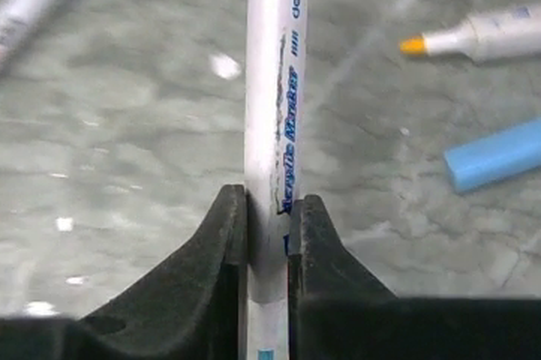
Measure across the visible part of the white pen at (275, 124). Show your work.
Physical span ≈ 1.1 cm
Edge pixels: (245, 123), (296, 125)
Span in the image = √((296 − 245)² + (125 − 123)²) = 51 px
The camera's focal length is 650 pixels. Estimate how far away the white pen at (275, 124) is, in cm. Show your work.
Distance from the camera = focal length × physical span ÷ span in the image = 650 × 1.1 ÷ 51 = 14.0 cm
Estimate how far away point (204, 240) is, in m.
0.111
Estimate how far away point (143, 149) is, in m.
0.194
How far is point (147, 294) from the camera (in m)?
0.088
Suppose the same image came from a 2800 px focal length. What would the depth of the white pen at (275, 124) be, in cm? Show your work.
Distance from the camera = focal length × physical span ÷ span in the image = 2800 × 1.1 ÷ 51 = 60.4 cm
